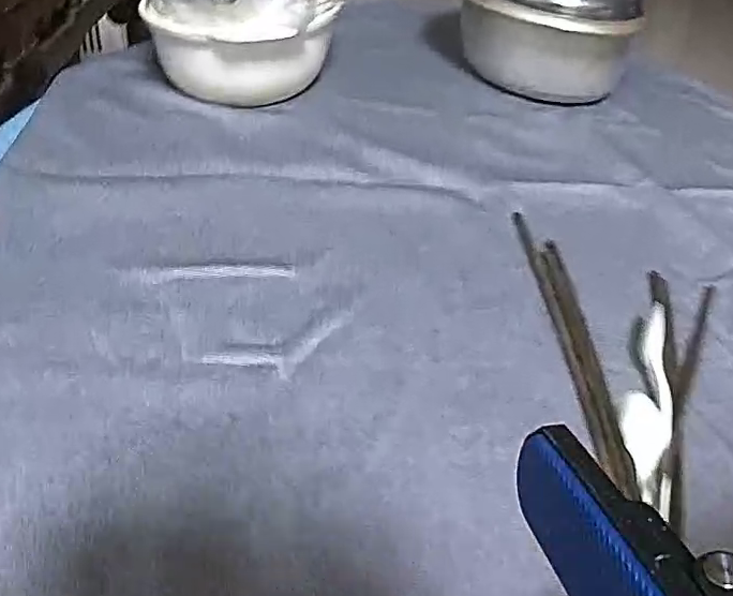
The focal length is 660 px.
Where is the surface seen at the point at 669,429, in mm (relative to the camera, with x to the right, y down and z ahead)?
(176, 76, 345)

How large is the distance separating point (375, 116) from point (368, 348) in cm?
26.6

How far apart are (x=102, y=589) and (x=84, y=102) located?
0.447 metres

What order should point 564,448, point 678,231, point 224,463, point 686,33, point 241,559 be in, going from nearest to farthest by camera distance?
point 564,448, point 241,559, point 224,463, point 678,231, point 686,33

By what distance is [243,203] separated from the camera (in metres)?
0.457

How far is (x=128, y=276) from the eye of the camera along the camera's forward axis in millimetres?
394

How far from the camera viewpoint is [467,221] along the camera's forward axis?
0.466 metres

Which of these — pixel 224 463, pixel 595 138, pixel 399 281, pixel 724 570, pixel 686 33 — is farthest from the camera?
pixel 686 33

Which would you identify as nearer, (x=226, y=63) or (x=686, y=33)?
(x=226, y=63)

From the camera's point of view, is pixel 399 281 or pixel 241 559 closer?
pixel 241 559

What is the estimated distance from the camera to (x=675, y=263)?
455 millimetres

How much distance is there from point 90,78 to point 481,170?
382 mm

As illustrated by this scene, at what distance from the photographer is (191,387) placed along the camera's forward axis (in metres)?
0.342

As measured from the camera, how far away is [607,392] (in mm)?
364

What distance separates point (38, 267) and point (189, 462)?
180 millimetres

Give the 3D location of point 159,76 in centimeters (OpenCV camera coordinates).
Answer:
(-19.6, -21.4, 58.7)

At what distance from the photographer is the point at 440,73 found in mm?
637

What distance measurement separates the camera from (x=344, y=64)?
635 mm

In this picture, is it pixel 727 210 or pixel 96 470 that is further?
pixel 727 210

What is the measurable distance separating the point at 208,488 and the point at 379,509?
82 mm

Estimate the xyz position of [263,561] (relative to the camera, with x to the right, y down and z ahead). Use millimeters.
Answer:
(-42, 119, 279)

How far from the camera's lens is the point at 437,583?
27.9cm

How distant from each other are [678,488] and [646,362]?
87 millimetres
